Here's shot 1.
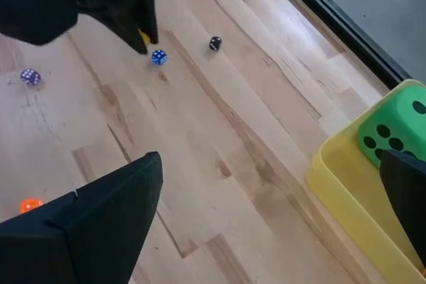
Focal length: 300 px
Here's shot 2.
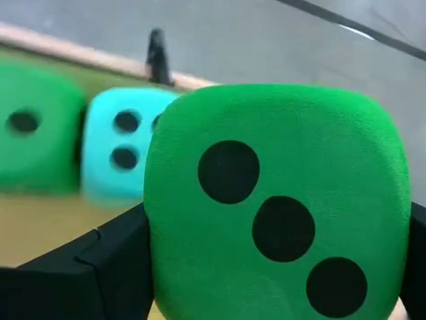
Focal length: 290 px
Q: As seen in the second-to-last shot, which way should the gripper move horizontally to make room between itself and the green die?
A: left
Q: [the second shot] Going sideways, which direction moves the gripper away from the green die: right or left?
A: right
